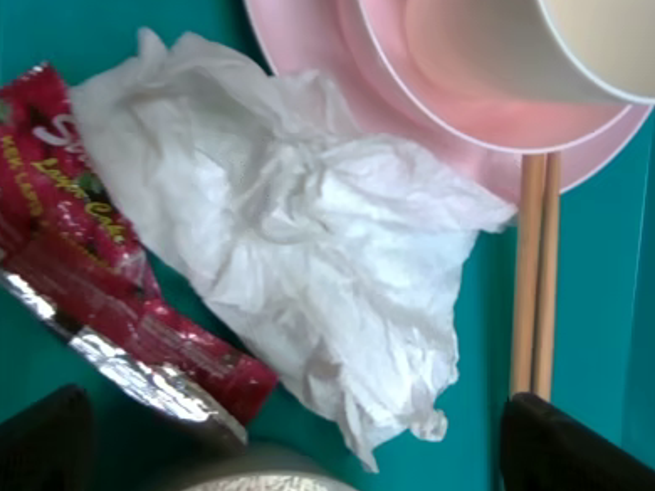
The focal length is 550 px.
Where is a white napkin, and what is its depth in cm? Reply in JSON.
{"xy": [308, 214], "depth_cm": 16.5}
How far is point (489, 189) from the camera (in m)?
0.215
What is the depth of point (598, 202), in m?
0.244
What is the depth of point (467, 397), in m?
0.234
